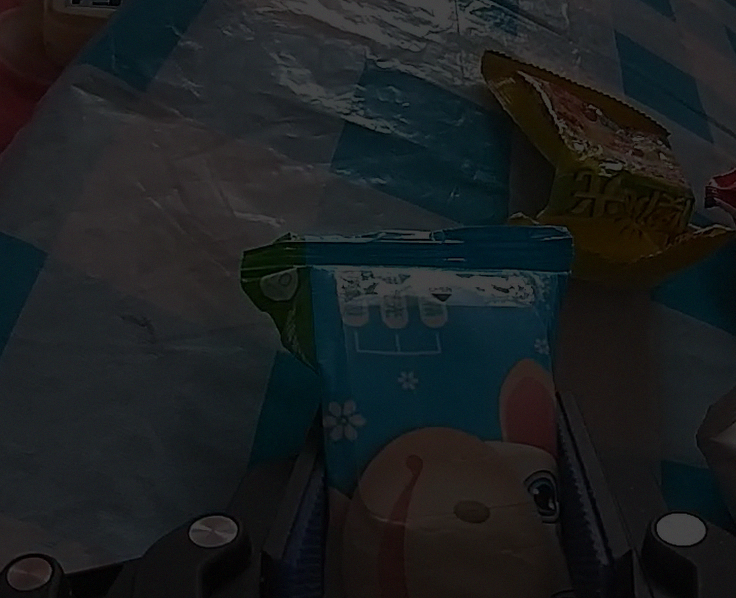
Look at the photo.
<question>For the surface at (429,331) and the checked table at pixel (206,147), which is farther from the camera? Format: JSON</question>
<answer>{"answer": "checked table at pixel (206,147)"}</answer>
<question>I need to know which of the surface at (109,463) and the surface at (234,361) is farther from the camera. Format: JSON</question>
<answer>{"answer": "surface at (234,361)"}</answer>
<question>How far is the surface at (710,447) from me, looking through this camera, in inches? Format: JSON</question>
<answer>{"answer_in": 6.3}</answer>
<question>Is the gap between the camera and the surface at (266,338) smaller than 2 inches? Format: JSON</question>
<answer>{"answer": false}</answer>
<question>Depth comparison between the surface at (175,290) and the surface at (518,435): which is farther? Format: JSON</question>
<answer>{"answer": "surface at (175,290)"}</answer>
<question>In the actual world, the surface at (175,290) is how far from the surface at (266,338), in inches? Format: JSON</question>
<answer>{"answer_in": 0.9}</answer>
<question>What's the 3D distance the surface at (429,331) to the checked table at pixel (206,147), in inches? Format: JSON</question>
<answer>{"answer_in": 3.4}</answer>
